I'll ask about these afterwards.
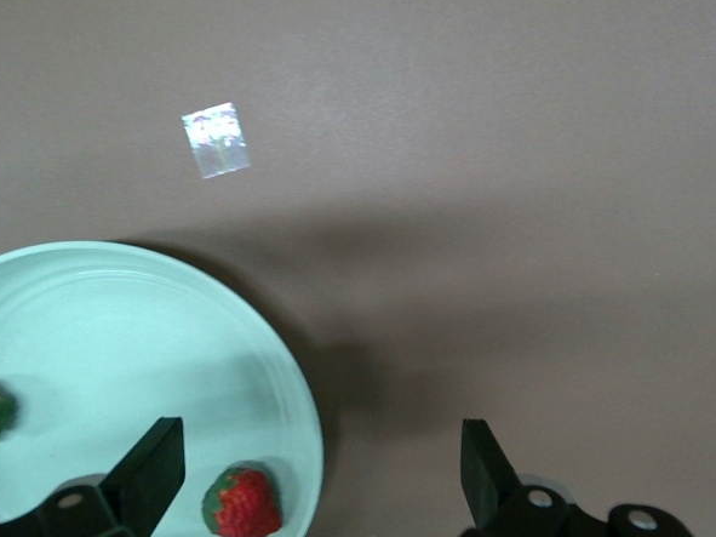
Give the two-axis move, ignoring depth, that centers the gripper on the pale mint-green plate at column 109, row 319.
left by 107 mm and up by 24 mm
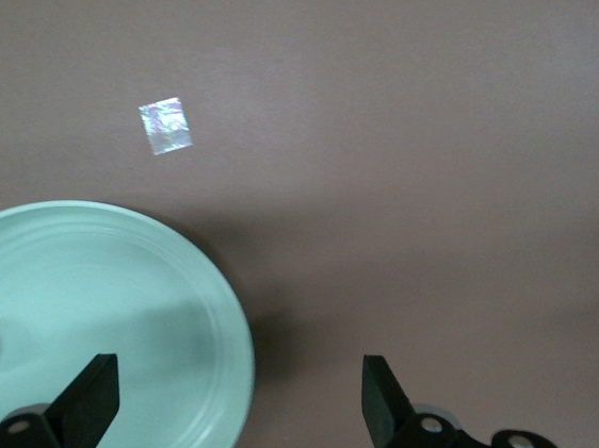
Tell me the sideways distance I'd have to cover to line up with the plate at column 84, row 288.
left by 99 mm
